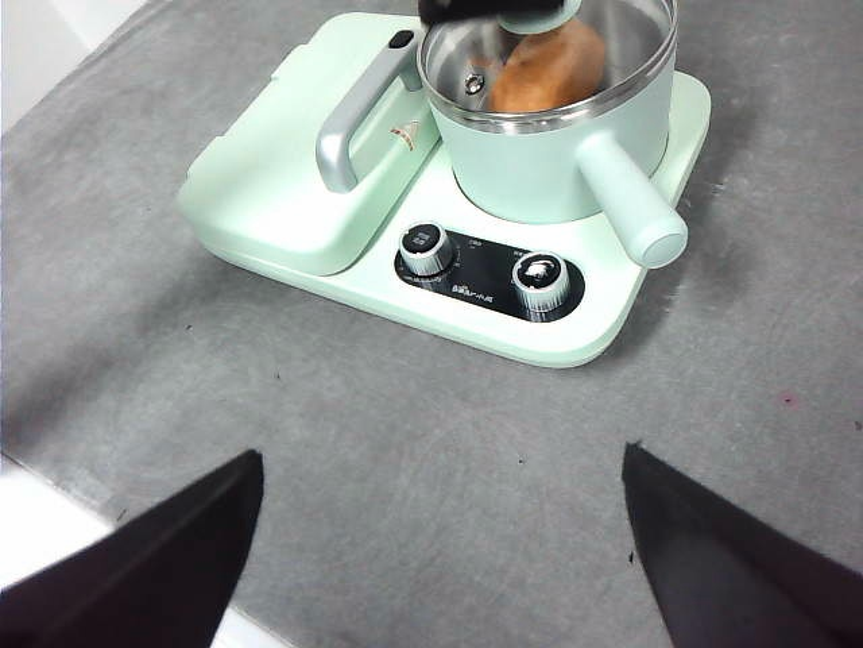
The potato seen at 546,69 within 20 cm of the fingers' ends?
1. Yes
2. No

2.

